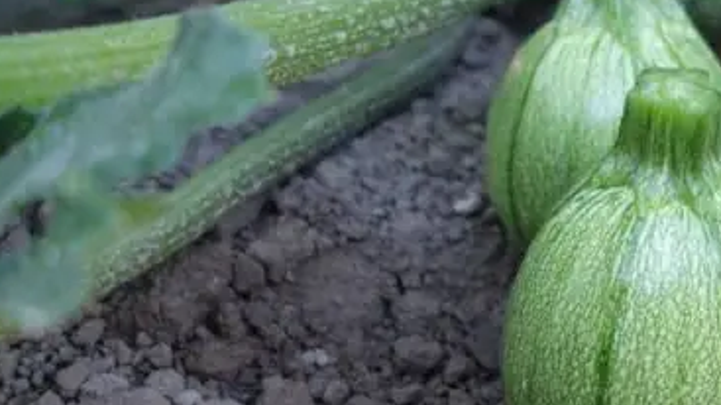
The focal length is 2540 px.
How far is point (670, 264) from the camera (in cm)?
69.3
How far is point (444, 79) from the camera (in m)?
0.909
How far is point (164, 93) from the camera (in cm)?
63.9
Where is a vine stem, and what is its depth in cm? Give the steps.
Position in the image: (274, 158)
Endpoints: (97, 276), (466, 32)
Apparent size = √((466 - 97)² + (276 - 32)²) = 442 px
Physical size ≈ 14.2 cm
Depth = focal length × physical size / apparent size = 2540 × 14.2 / 442 = 81.6 cm
